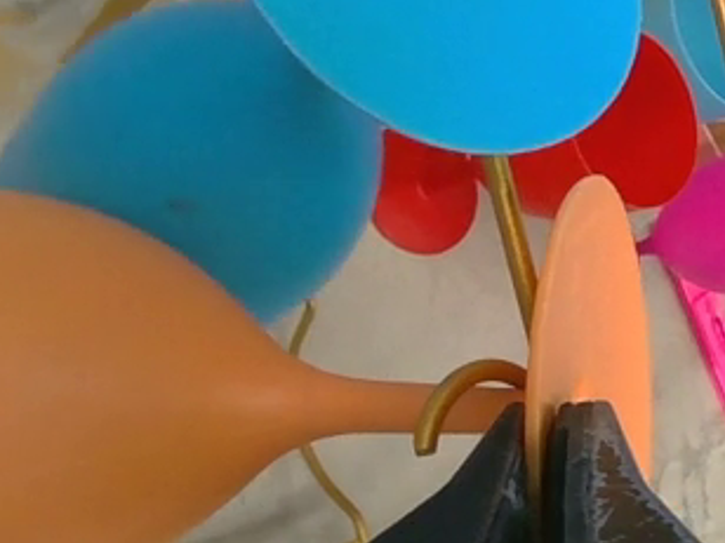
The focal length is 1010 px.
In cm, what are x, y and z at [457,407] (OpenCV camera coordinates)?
(1.6, 2.2, 16.2)

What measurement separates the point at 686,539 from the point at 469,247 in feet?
1.611

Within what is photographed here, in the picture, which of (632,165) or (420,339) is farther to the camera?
(420,339)

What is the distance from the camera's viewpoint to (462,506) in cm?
10.4

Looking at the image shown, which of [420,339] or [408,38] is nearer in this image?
[408,38]

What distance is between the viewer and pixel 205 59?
0.208 metres

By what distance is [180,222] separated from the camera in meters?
0.207

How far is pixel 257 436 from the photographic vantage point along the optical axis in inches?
6.57

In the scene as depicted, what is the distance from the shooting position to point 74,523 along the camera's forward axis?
157mm

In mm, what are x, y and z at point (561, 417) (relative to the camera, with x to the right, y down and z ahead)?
(27, 20, 138)

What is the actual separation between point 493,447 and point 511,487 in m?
0.014

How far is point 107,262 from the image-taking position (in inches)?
6.61

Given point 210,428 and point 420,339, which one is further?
point 420,339

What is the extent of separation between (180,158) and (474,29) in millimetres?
70

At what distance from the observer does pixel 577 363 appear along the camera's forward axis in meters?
0.150

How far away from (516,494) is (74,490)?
0.073 metres

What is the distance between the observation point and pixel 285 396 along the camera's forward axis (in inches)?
6.58
